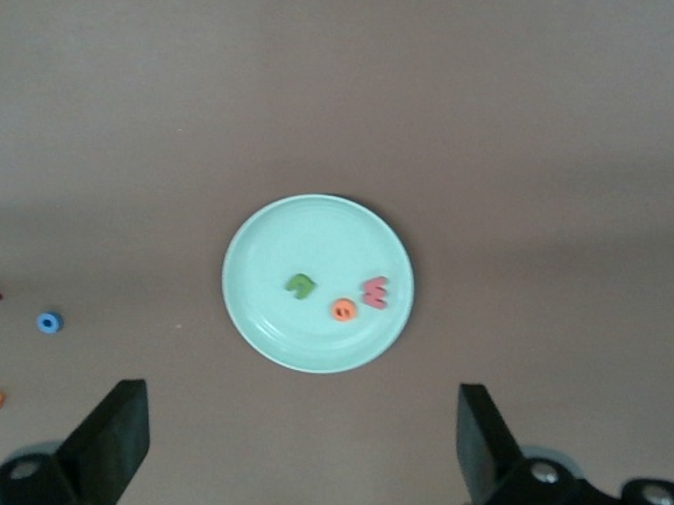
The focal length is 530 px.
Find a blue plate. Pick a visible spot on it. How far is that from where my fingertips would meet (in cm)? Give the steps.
Where the fingertips would meet: pixel (307, 395), depth ≈ 16.4 cm
Blue plate: pixel (328, 241), depth ≈ 55.8 cm
Forward = object depth − fingertip depth = 55.8 − 16.4 = 39.4 cm
Right of the fingertips ≈ -0.4 cm
Down from the fingertips ≈ -2.0 cm
Distance = √(forward² + right² + down²) = √(39.4² + (-0.4)² + (-2.0)²) = 39.5 cm
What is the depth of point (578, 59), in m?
0.502
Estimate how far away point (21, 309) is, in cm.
61.0
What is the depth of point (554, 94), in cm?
51.0
